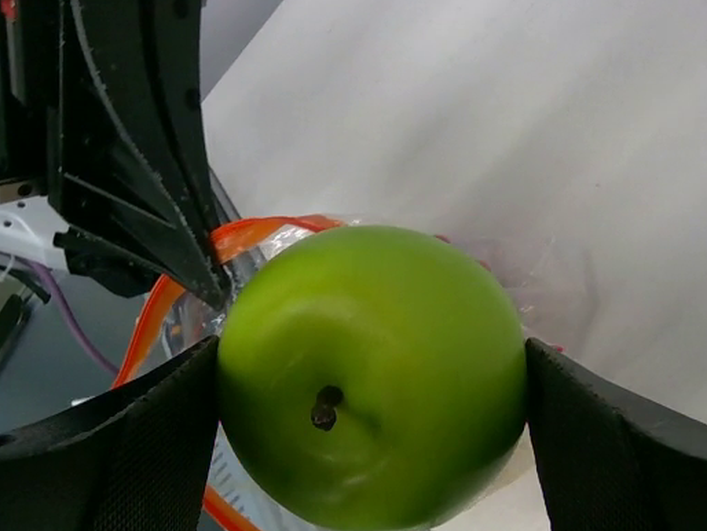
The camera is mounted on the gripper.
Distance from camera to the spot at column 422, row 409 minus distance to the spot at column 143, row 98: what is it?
-9.7 cm
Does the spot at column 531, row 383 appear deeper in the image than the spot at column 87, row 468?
yes
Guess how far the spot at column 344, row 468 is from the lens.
11.4 cm
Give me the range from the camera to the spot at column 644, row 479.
7.7 cm
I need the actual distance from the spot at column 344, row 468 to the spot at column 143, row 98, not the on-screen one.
16.0 cm
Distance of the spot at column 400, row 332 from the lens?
11.0 cm
